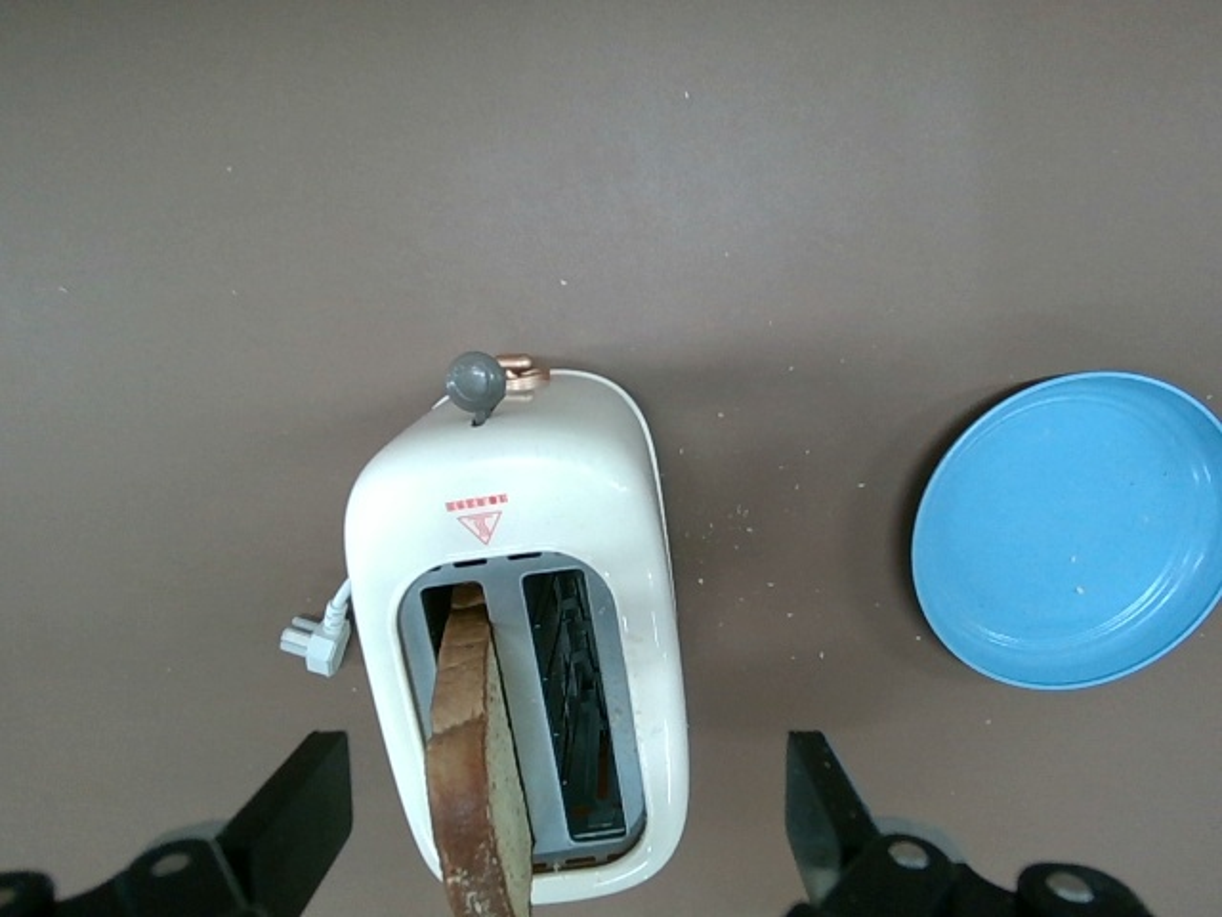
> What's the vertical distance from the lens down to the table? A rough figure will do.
Roughly 44 cm.
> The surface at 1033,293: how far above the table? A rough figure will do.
Roughly 0 cm.
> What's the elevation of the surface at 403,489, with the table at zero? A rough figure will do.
Roughly 16 cm.
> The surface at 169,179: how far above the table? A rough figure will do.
Roughly 0 cm.
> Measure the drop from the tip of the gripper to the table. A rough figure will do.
Roughly 29 cm.
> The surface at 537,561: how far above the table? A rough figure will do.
Roughly 16 cm.
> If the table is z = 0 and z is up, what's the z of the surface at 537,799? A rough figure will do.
Roughly 16 cm.
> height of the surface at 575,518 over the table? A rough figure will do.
Roughly 16 cm.
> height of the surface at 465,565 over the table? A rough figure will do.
Roughly 16 cm.
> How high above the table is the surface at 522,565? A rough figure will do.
Roughly 16 cm.
